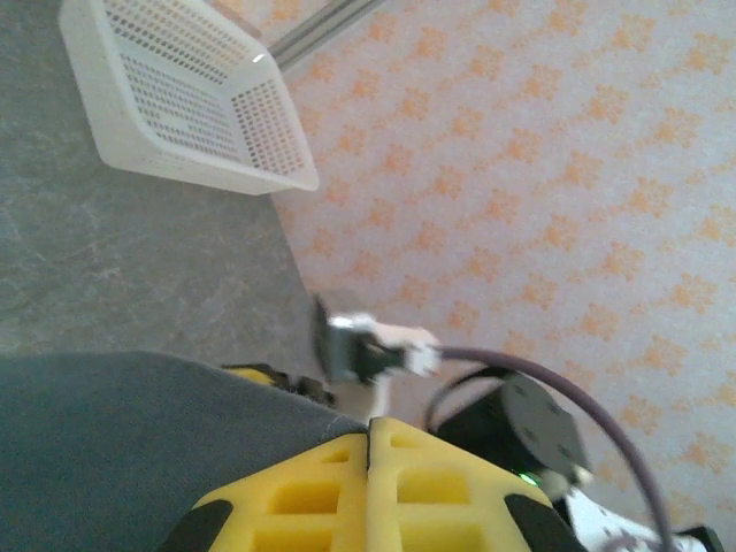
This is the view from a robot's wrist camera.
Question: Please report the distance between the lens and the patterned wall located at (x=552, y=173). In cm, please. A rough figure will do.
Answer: 66 centimetres

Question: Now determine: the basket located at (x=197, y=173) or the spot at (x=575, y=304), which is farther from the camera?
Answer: The spot at (x=575, y=304)

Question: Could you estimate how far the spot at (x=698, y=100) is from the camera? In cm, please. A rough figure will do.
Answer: 58 centimetres

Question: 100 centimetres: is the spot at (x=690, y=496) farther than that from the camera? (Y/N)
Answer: N

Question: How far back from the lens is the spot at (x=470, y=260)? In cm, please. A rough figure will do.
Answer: 72 centimetres

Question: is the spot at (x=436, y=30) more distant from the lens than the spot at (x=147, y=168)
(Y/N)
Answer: Y

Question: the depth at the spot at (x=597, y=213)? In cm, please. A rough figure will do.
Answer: 64 centimetres

